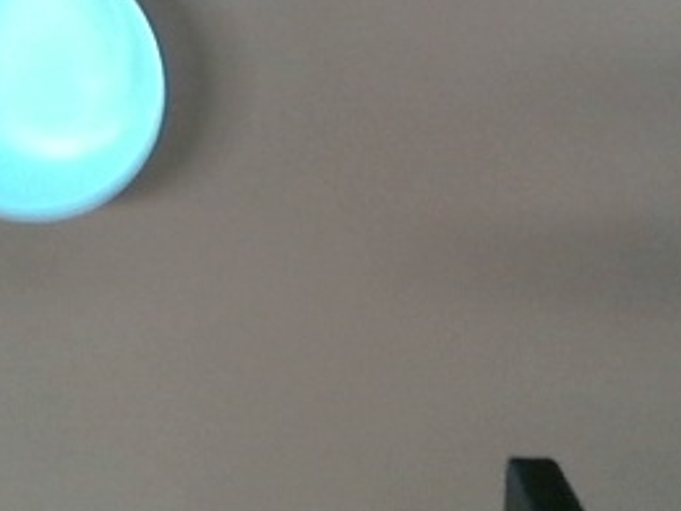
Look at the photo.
Q: Is the camera more than 120 cm away from the spot at pixel column 152, row 293? True or false?
A: false
Q: What's the distance from my viewpoint to the blue bowl at pixel column 22, row 76?
A: 45.9 cm
Q: What's the distance from my viewpoint to the spot at pixel column 619, row 61?
A: 45.7 cm
Q: Is the camera more than 130 cm away from the spot at pixel column 212, row 467? True or false?
A: false
Q: Could you check if the spot at pixel column 11, row 110 is closer to the camera than 70 cm? True or false?
A: true
Q: Estimate the real-world distance between the spot at pixel column 11, row 110 and the blue bowl at pixel column 22, row 76.
A: 1.7 cm
